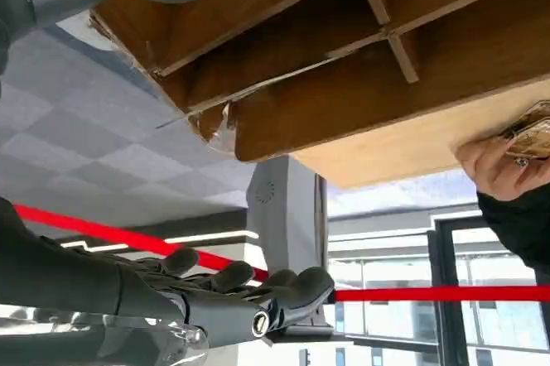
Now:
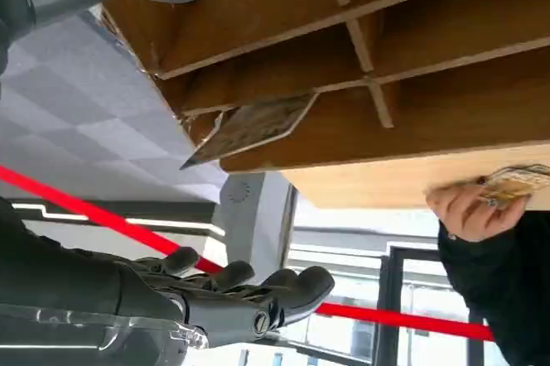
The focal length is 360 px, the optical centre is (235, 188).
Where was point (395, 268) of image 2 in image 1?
[444, 242]
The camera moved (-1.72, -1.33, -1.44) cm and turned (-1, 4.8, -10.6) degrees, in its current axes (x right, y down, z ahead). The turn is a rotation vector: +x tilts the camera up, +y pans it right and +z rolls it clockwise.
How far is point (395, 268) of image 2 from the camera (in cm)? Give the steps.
Same point in image 1: (444, 242)
Lens distortion: small
Without the rotation = (444, 242) rotated by (1, -4.8, 10.6) degrees = (393, 267)
Shift in x = 393 − 395 = -2 px, too small to triangulate
Depth by eye ≈ 334.6 cm
